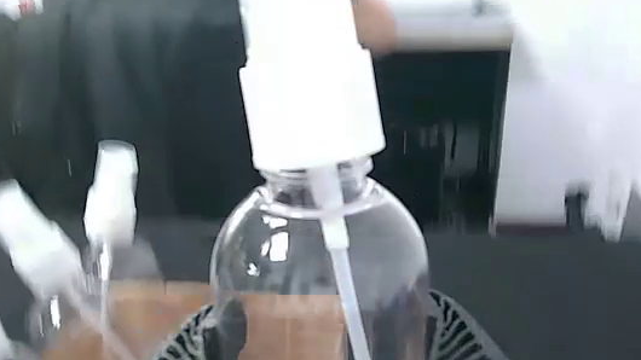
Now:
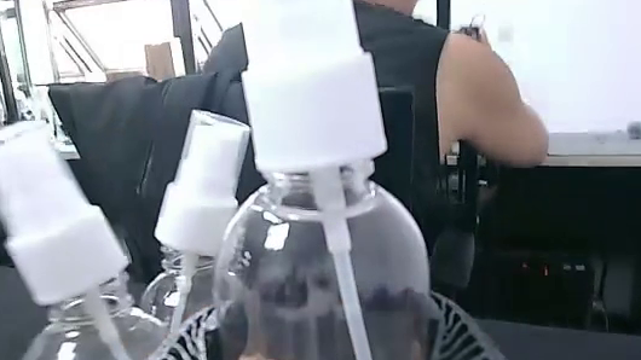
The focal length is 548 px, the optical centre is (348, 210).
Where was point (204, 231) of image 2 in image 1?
[119, 214]
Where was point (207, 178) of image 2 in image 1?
[115, 183]
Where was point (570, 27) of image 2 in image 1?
out of view
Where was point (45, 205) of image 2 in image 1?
[34, 226]
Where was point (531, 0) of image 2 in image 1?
out of view
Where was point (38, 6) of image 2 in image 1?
out of view
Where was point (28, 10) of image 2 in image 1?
out of view
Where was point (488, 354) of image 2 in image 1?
on the gripper
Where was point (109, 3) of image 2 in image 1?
out of view
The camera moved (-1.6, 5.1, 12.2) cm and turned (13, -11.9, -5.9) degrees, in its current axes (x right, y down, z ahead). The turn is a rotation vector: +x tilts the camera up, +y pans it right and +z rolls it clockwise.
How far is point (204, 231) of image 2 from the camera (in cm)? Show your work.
In image 1: (119, 214)
Lens distortion: small
With the camera's turn undone = (119, 214) rotated by (-13, 11.9, 5.9) degrees = (235, 319)
Shift in y = 319 − 231 = 88 px
Pixels from centre = 319 − 210 = 109 px
Depth = (focal length × move down − pixels from centre × move ahead) / shift = (548 × 5.1 − 109 × 12.2) / 88 = (2794.8 − 1329.8) / 88 = 1465 / 88 = 16.6 cm
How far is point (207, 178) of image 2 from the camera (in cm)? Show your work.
In image 1: (115, 183)
Lens distortion: small
With the camera's turn undone = (115, 183) rotated by (-13, 11.9, 5.9) degrees = (236, 289)
Shift in y = 289 − 178 = 111 px
Pixels from centre = 289 − 210 = 79 px
Depth = (focal length × move down − pixels from centre × move ahead) / shift = (548 × 5.1 − 79 × 12.2) / 111 = (2794.8 − 963.8) / 111 = 1831 / 111 = 16.5 cm
